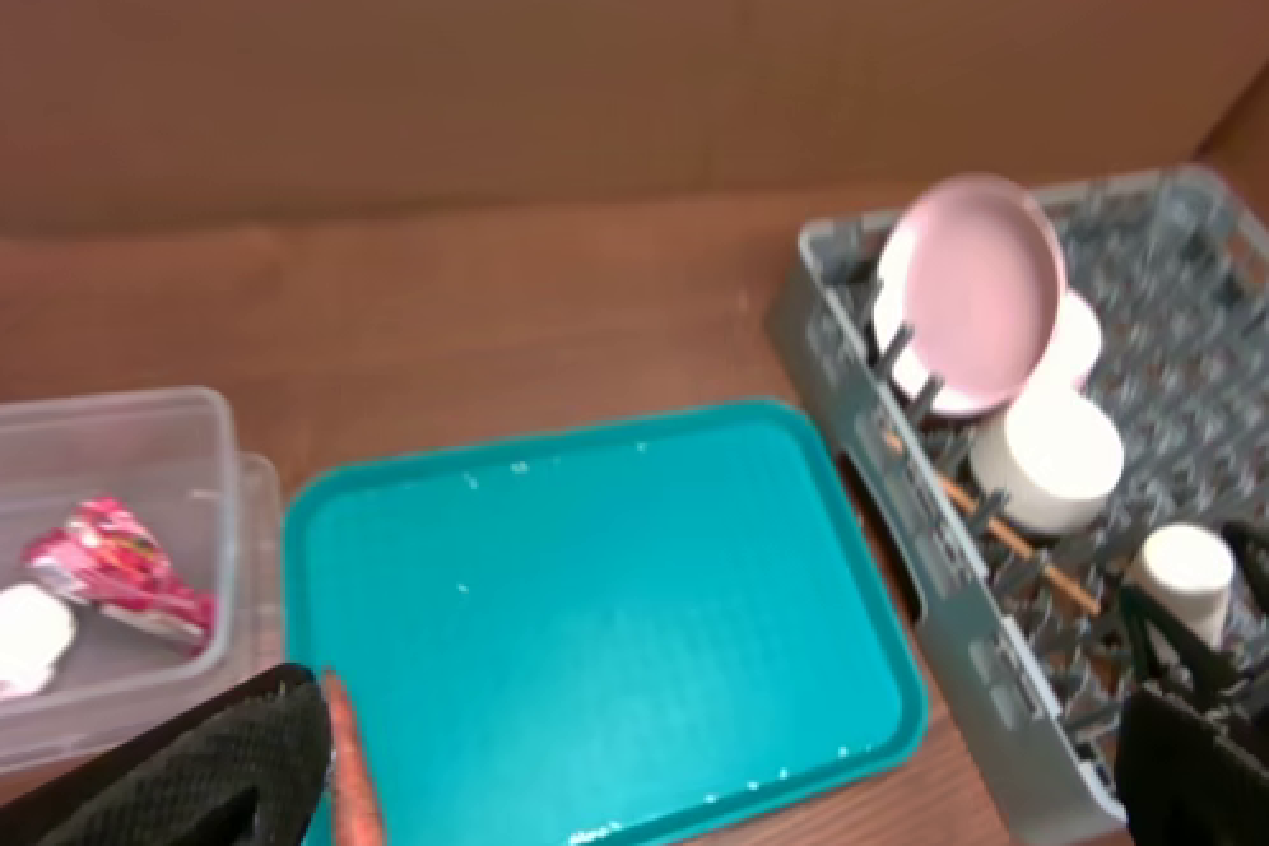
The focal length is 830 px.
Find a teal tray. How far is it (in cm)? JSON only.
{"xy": [589, 607], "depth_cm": 59.2}
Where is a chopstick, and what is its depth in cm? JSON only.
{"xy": [1066, 584], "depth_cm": 63.7}
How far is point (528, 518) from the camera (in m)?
0.621
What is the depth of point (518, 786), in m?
0.522
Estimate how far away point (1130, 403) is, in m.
0.777
